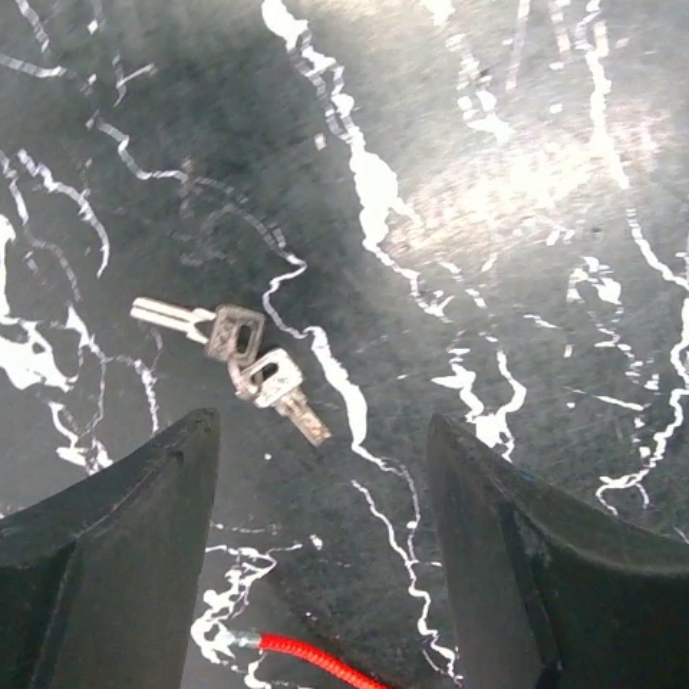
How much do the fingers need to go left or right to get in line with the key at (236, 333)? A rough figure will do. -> It's 1 inch left.
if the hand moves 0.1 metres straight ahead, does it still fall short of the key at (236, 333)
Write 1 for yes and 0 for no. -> 0
